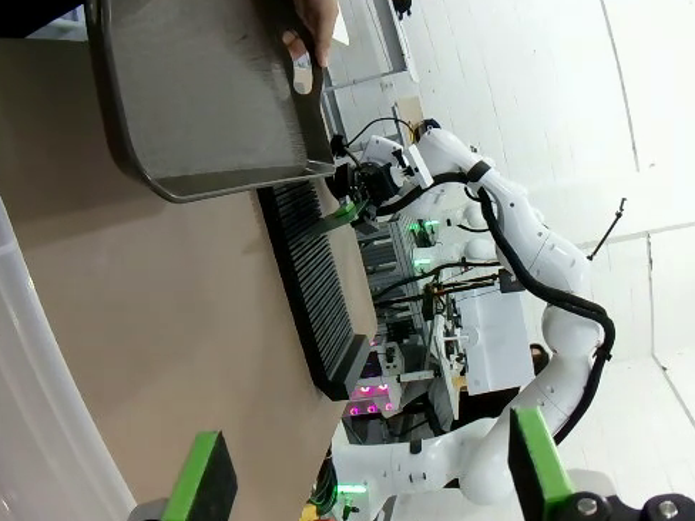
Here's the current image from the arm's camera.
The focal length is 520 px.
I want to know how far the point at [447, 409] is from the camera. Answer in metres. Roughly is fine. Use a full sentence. Along the camera's viewing axis, the point at [447, 409] is 2.74 metres out.
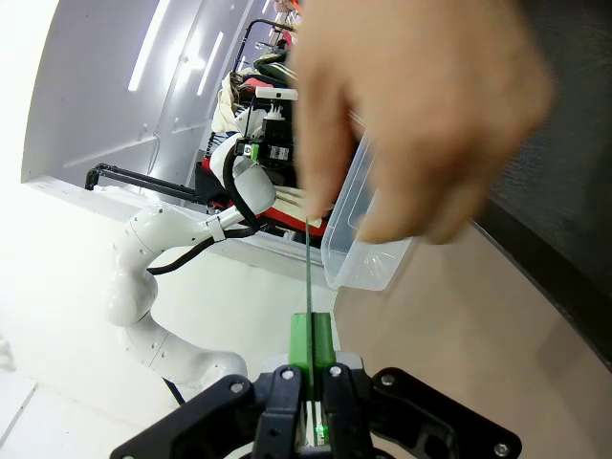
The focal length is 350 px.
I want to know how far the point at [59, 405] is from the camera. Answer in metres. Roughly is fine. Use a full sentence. Along the camera's viewing axis, the point at [59, 405] is 2.07 metres out.
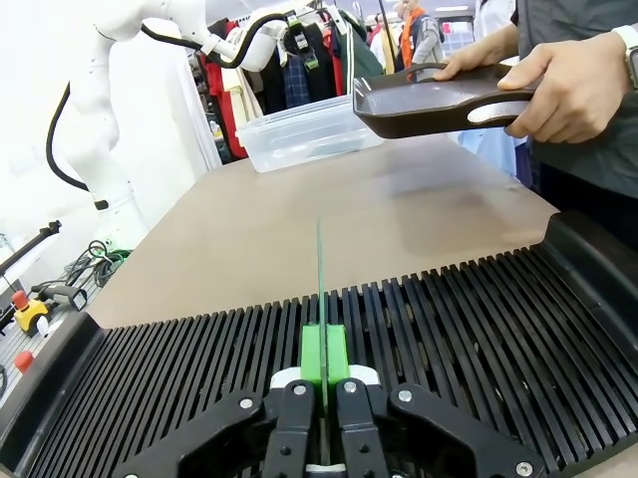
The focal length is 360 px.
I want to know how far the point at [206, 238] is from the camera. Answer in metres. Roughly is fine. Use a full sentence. Along the camera's viewing axis, the point at [206, 238] is 0.49 metres out.
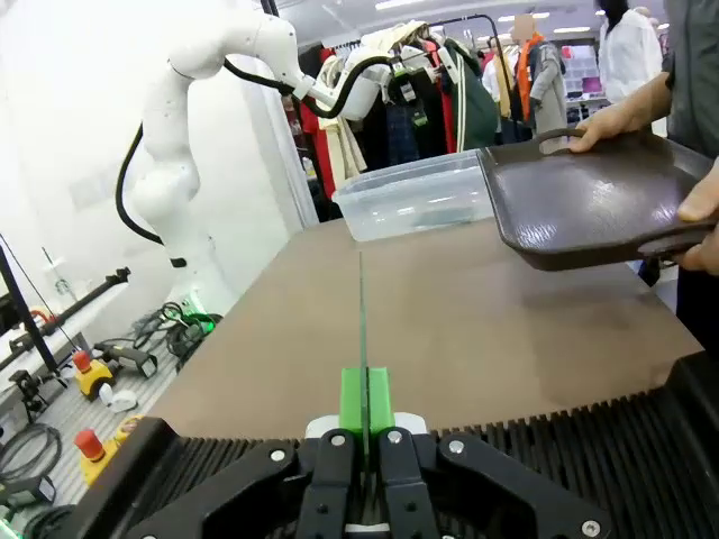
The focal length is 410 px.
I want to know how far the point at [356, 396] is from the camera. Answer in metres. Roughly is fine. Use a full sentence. Along the camera's viewing axis, the point at [356, 396] is 0.13 metres out.
